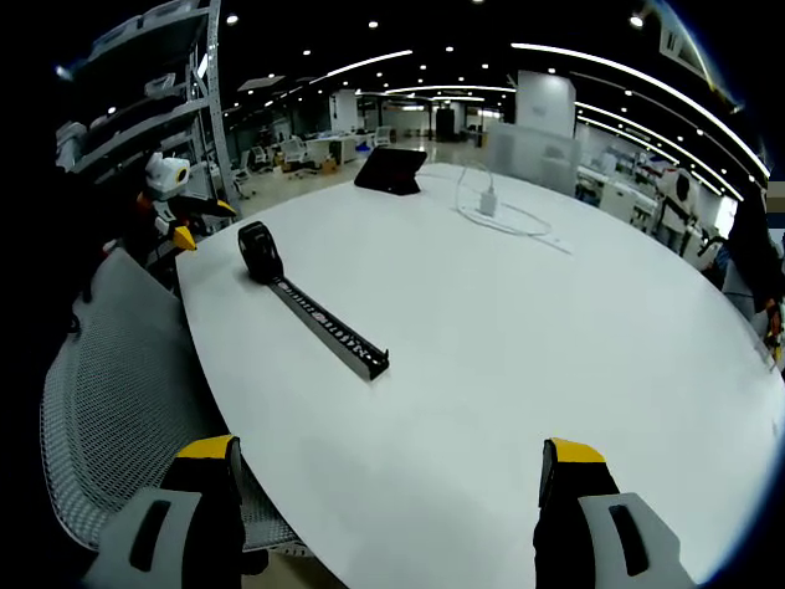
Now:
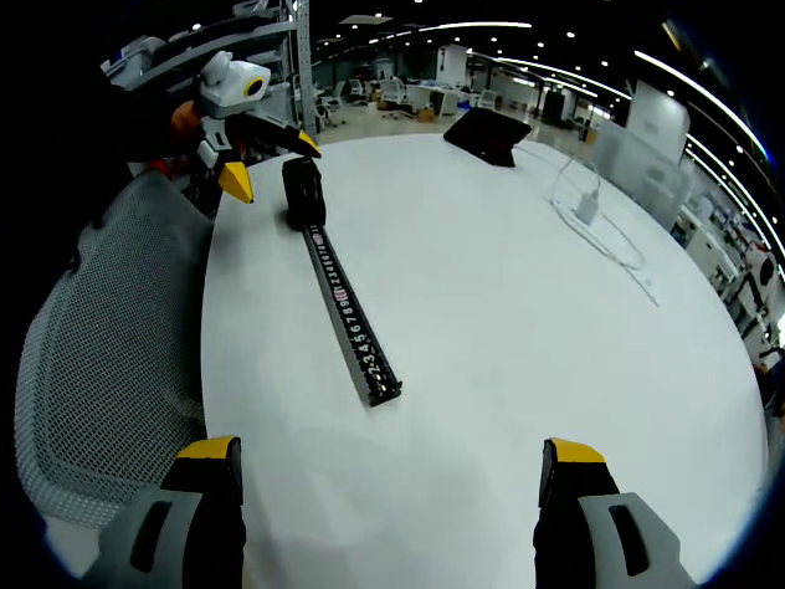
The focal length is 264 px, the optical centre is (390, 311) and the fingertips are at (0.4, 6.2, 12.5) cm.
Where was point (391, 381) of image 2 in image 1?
[379, 355]
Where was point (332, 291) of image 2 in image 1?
[311, 316]
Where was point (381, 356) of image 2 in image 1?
[366, 343]
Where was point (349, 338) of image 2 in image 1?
[338, 341]
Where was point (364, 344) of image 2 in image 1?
[350, 341]
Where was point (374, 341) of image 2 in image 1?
[356, 335]
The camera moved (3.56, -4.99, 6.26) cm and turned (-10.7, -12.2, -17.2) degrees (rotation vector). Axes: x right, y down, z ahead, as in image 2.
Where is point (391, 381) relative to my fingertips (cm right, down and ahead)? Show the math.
Same point in image 1: (379, 355)
Lens distortion: small
Without the rotation = (379, 355) rotated by (10.7, 12.2, 17.2) degrees = (430, 309)
Parallax in y = 309 - 381 = -72 px
Pixels from centre = 309 - 311 = -2 px
Depth = (focal length * move down - pixels from centre * move ahead) / parallax = (264 * (-4.99) - (-2) * 6.26) / (-72) = (-1317.36 - (-12.52)) / (-72) = -1304.84 / (-72) = 18.1 cm
Right of the camera ≈ 0.1 cm
Down from the camera ≈ 5.0 cm
From the fingertips = (right, down, depth) - fingertips = (0.1, 5.0, 18.1) - (0.4, 6.2, 12.5) = (-0.3, -1.2, 5.6) cm
Between the fingers? no
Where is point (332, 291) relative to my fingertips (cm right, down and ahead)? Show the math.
Same point in image 1: (311, 316)
Lens distortion: small
Without the rotation = (311, 316) rotated by (10.7, 12.2, 17.2) degrees = (377, 253)
Parallax in x = 377 - 332 = 45 px
Pixels from centre = 377 - 390 = -13 px
Depth = (focal length * move right - pixels from centre * move ahead) / parallax = (264 * 3.56 - (-13) * 6.26) / 45 = (939.84 - (-81.38)) / 45 = 1021.22 / 45 = 22.7 cm
Right of the camera = (x - centre x) * depth / focal length = (332 - 390) * 22.7 / 264 = -5.0 cm
Down from the camera = (y - centre y) * depth / focal length = (291 - 311) * 22.7 / 264 = -1.7 cm
From the fingertips = (right, down, depth) - fingertips = (-5.0, -1.7, 22.7) - (0.4, 6.2, 12.5) = (-5.4, -7.9, 10.2) cm
Between the fingers? no
